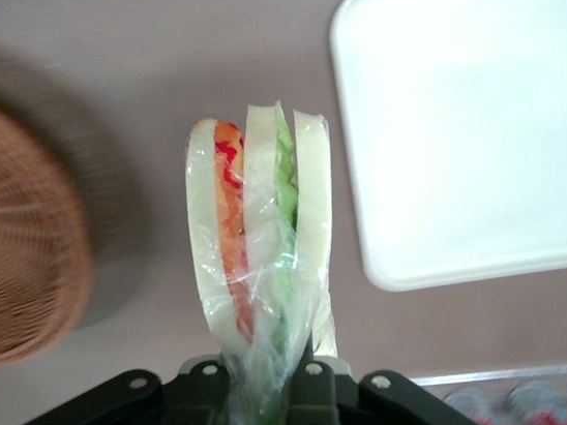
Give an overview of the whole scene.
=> A black gripper holds a sandwich in clear plastic wrap above a plain grayish surface. A brown wicker basket is partly visible on the left, and a white tray sits at the upper right. Some clear items with red details are partly visible at the bottom right.
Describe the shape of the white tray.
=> The white tray is rectangular with rounded corners.
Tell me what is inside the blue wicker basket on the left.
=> The basket is brown, not blue, and no contents are visible.
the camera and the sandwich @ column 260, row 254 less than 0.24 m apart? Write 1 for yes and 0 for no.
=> 1
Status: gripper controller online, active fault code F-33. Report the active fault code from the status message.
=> The active fault code is F-33.
